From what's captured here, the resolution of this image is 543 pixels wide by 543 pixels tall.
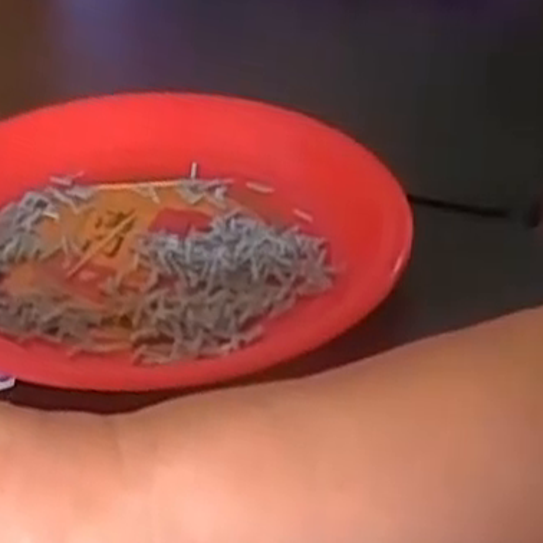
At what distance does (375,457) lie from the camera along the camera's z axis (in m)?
0.29

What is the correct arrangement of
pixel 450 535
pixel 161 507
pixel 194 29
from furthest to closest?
pixel 194 29 → pixel 450 535 → pixel 161 507

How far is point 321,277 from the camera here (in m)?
0.49

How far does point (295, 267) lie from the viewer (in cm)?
49.2

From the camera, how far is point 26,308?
1.518 ft

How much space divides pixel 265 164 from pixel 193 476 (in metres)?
0.31

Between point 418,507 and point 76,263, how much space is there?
0.792ft

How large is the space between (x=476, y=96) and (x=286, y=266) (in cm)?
48.4

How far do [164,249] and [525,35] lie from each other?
0.52 metres

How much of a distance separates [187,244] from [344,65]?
16.64 inches

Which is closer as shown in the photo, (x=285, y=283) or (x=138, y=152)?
(x=285, y=283)

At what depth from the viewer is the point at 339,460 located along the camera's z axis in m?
0.29

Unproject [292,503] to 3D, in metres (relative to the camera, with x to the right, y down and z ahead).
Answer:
(0.005, 0.058, 0.280)

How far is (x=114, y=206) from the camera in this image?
535 millimetres

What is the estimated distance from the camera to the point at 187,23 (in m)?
0.87

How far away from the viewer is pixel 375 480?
0.957ft

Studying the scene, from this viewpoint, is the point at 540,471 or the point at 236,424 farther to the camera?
the point at 540,471

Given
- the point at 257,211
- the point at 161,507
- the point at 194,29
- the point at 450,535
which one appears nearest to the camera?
the point at 161,507

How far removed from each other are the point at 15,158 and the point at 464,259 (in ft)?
0.75

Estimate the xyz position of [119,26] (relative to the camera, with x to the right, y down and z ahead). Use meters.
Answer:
(-0.122, -0.197, 0.868)

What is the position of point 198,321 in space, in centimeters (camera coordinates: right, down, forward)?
(-3.1, 2.1, 45.9)

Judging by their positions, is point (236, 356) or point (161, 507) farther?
point (236, 356)

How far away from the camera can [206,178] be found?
0.56m
